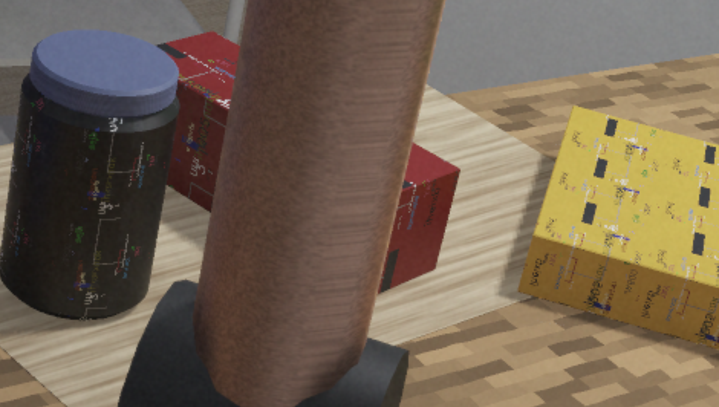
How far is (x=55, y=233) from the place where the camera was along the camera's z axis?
0.927 metres

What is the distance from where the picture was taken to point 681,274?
3.441 ft

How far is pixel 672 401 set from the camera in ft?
3.297

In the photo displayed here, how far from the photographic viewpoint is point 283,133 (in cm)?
59.3

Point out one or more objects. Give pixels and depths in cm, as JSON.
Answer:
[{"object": "jar", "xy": [89, 173], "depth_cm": 91.0}, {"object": "box", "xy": [699, 244], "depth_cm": 108.7}]

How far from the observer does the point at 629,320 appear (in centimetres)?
106.6

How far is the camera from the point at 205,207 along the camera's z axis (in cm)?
108.5

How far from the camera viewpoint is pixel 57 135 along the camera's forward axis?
0.904 meters

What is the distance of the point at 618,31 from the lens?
2581 mm
